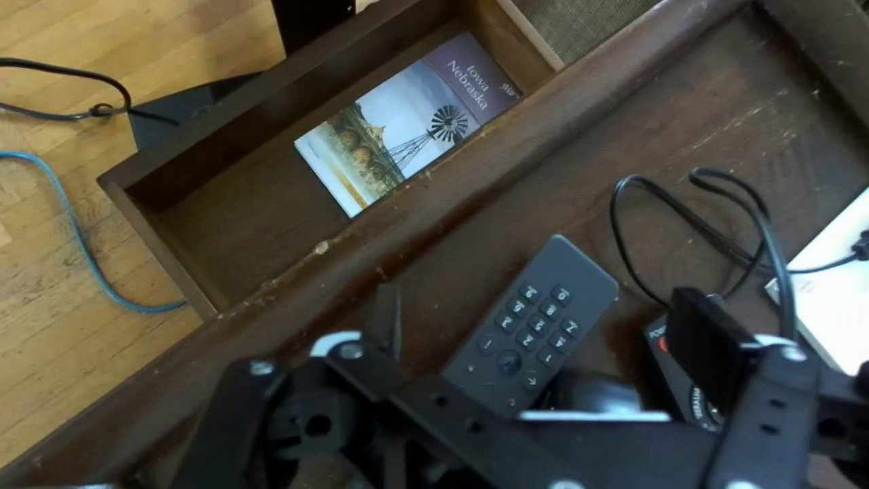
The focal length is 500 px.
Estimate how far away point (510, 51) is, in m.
0.48
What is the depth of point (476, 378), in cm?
23.7
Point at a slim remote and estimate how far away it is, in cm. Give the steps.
Location: (557, 299)
Edge pixels: (497, 302), (567, 357)
Span in pixels = sqrt((567 - 497)^2 + (357 - 302)^2) = 89 px
Actual span: about 4.4 cm
Distance from the camera = focal length * actual span / span in pixels = 500 * 4.4 / 89 = 24.7 cm
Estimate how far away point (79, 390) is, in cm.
81.2
